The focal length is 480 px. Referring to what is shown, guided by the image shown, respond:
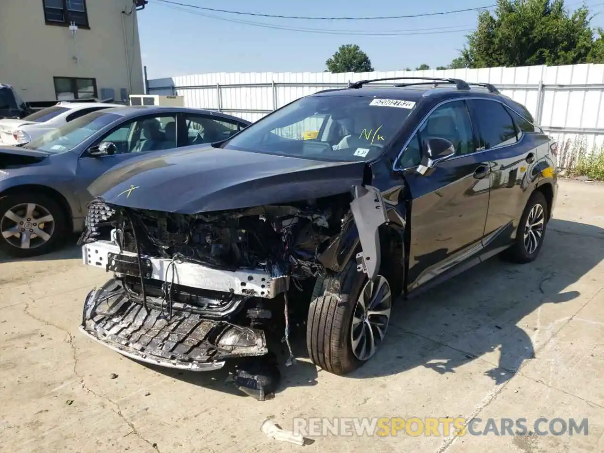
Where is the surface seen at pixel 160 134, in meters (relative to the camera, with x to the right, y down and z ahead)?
(-1.80, -1.16, 6.15)

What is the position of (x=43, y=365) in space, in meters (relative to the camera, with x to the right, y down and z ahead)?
(-1.76, 0.95, 3.31)

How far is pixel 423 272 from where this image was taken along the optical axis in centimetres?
364

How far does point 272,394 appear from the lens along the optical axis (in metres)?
2.97

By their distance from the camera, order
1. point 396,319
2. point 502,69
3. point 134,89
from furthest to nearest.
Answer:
point 134,89 > point 502,69 > point 396,319

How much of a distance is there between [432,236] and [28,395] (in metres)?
2.88

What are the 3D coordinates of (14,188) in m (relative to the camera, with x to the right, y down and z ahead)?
(-3.09, -0.40, 5.21)

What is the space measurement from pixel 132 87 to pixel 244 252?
786 inches

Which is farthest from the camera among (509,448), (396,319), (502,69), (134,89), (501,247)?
(134,89)

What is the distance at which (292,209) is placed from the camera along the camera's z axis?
2.78 m

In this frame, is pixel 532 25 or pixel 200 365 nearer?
pixel 200 365

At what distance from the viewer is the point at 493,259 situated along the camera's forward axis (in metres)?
5.52

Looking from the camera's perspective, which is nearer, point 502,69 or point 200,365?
point 200,365

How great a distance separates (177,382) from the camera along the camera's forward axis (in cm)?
312

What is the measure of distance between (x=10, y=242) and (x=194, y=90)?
1446cm

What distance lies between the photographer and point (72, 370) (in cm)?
325

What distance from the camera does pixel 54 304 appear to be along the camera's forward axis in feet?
14.0

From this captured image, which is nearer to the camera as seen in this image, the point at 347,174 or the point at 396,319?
the point at 347,174

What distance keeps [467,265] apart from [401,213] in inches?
50.6

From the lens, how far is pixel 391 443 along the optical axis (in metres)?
2.61

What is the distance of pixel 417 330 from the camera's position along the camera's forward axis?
3.84 metres

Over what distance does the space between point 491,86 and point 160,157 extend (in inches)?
135

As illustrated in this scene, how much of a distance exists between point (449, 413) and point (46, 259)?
15.1 ft
